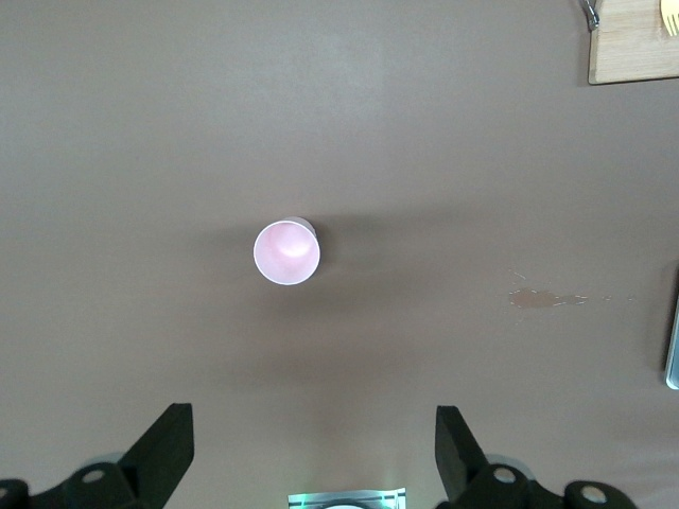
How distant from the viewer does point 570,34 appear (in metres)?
0.48

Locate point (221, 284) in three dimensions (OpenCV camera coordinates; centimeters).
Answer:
(-16.9, 3.6, 57.0)

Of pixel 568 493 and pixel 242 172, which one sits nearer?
pixel 568 493

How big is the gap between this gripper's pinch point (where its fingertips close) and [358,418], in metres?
0.51

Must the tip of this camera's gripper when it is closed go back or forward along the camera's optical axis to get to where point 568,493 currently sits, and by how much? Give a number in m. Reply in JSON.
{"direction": "back", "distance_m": 0.067}

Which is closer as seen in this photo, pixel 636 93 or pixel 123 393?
pixel 636 93

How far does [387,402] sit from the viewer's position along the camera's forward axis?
629 mm

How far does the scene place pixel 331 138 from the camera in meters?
0.52

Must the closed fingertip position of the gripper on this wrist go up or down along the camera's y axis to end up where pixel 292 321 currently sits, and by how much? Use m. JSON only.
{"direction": "down", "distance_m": 0.027}

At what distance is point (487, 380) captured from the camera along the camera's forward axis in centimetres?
61.9

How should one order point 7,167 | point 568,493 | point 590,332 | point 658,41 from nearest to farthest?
point 568,493 → point 658,41 → point 7,167 → point 590,332

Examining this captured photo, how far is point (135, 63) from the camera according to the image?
0.49m

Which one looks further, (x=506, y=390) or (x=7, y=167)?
(x=506, y=390)

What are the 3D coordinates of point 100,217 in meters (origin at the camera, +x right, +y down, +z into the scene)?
(-0.322, -0.055, 0.541)

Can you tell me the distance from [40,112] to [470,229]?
56.3 centimetres

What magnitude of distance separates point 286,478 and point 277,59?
62.6cm

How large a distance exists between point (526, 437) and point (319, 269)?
43.0 centimetres

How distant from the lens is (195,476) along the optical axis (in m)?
0.67

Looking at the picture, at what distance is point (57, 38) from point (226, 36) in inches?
7.77

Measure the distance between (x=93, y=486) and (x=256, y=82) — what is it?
480mm

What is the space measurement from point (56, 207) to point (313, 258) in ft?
1.14

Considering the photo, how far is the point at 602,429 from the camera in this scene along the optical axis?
648 millimetres

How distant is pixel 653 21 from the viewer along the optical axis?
1.555 ft

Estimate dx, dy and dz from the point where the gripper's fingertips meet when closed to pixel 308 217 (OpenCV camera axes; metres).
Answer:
(-0.035, -0.117, 0.380)

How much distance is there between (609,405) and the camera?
634 mm

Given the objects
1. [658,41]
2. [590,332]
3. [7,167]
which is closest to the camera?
[658,41]

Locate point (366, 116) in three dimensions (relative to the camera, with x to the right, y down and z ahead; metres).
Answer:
(0.029, -0.176, 0.507)
